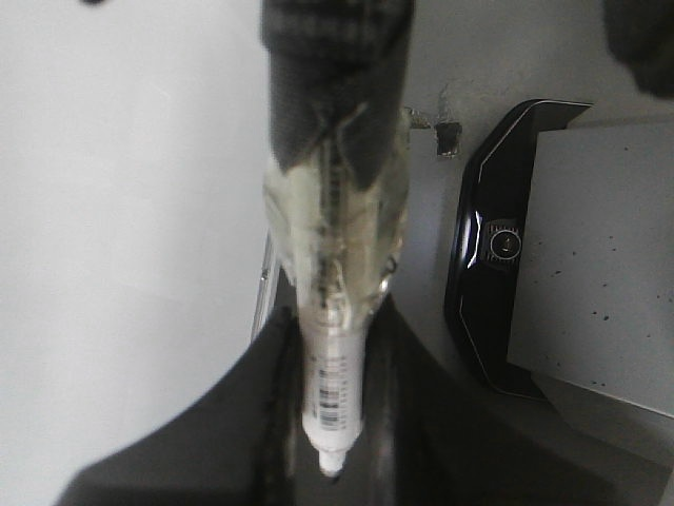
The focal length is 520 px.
Roughly how far is pixel (533,154) from pixel (645,21) in the actual scene? A rough figure will do. Tell me briefly.
Answer:
Going straight from pixel (533,154) to pixel (645,21) covers 883 mm.
does the marker at (335,391) sit further than 200 mm away from the lens
Don't guess: give "none" if it isn't shown.
Answer:
no
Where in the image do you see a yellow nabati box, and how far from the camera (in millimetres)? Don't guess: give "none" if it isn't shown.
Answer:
none
